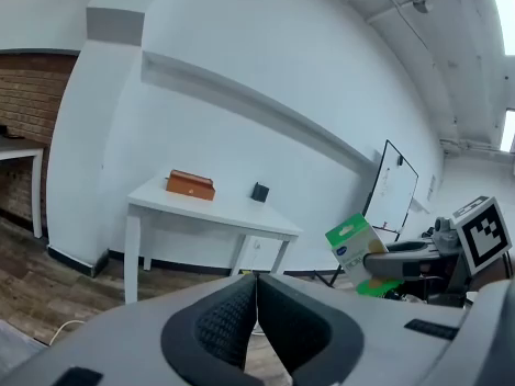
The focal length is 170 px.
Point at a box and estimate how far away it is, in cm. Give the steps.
Pixel: (185, 183)
Edges: (168, 179), (215, 191)
Apparent size = √((215 - 168)² + (191 - 179)²) = 49 px
True size ≈ 30.8 cm
Depth = focal length · true size / apparent size = 170 · 30.8 / 49 = 106.9 cm
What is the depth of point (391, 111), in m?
2.093
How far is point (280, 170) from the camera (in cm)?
177.4
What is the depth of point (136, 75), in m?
0.978
